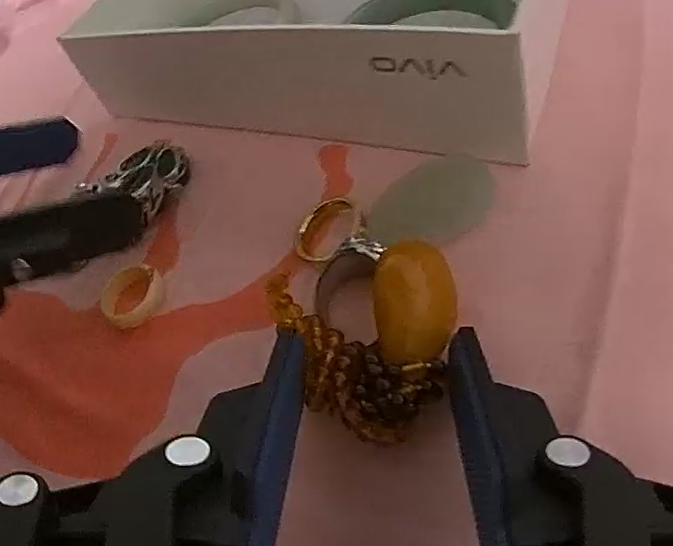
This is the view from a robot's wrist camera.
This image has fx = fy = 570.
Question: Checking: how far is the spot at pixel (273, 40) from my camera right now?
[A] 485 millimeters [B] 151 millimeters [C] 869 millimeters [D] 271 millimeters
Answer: [B]

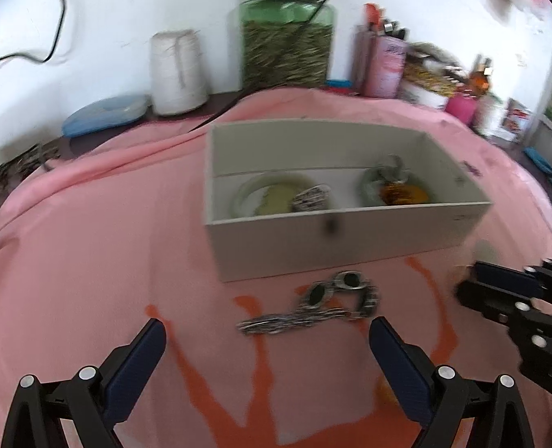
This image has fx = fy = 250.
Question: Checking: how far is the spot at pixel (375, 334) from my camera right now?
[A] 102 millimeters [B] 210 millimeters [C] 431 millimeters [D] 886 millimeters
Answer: [A]

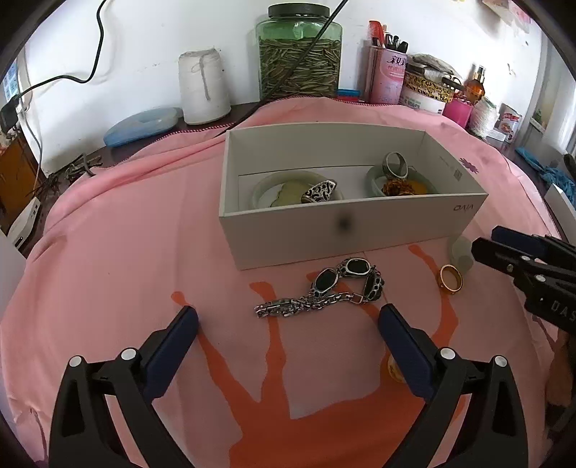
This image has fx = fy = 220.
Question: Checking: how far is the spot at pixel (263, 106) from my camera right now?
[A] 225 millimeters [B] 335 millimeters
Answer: [A]

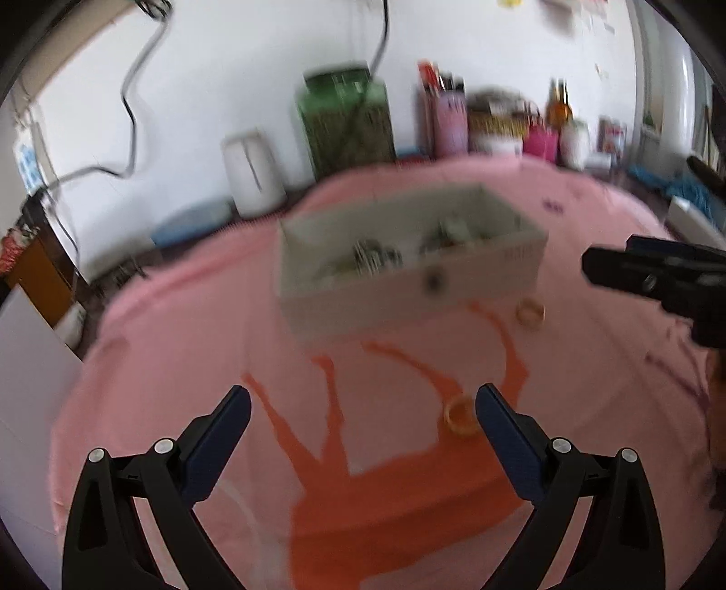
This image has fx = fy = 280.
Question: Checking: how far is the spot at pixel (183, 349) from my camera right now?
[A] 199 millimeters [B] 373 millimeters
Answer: [A]

